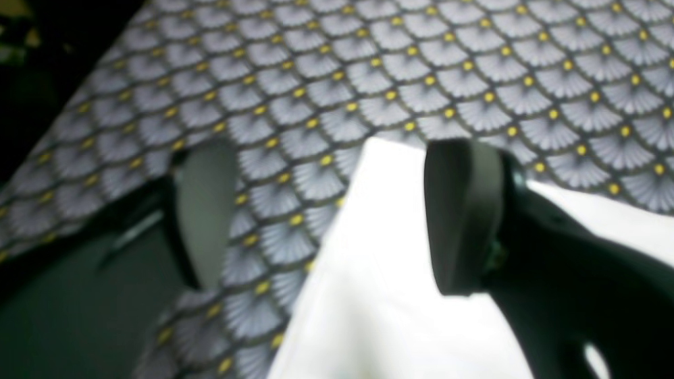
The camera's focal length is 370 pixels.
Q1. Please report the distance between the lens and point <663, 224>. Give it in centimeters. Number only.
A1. 20.2

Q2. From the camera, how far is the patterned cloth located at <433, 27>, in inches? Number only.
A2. 10.7

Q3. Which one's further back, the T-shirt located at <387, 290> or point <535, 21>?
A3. point <535, 21>

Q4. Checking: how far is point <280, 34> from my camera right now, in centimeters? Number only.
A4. 27.9

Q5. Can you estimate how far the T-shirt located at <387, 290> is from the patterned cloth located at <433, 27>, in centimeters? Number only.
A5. 19.5

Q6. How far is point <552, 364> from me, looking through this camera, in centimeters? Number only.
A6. 7.1

